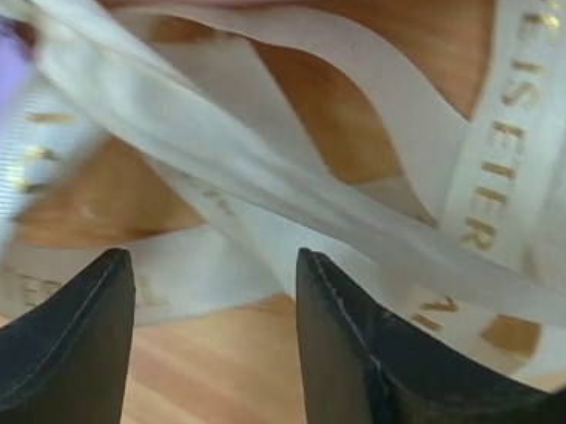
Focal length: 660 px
(1) I'd like the distance from the camera to the spot at [520, 281]. Measure in centimetres.
Solution: ~15 cm
(2) Quick one: the spot at [565, 176] or the spot at [429, 235], which is farther out from the camera?
Solution: The spot at [565, 176]
(3) I'm wondering how far the spot at [565, 176] is from the spot at [298, 36]. Measure in centimetres.
Solution: ~8 cm
(4) Can you tell how far the spot at [113, 244] is from the camera? Measure in centimetres.
Solution: ~20 cm
(5) Camera-to-spot at [540, 150] range? Measure in centimetres.
Solution: ~18 cm
(6) Quick one: depth of the spot at [298, 36]? Measure in centimetres.
Solution: ~17 cm
(7) The spot at [326, 111] is how far from the camera? Measure in centimetres.
Solution: ~19 cm
